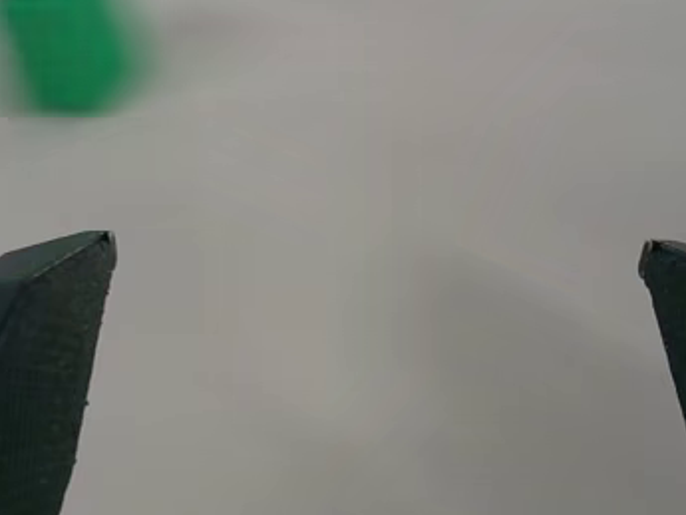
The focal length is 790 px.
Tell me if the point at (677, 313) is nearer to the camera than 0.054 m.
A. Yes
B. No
B
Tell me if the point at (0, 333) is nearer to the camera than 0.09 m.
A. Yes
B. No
A
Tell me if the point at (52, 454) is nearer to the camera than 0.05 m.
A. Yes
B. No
B
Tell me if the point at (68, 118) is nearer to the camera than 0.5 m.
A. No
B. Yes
B
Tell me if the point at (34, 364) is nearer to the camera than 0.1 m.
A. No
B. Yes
B
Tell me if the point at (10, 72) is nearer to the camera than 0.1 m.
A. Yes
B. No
B
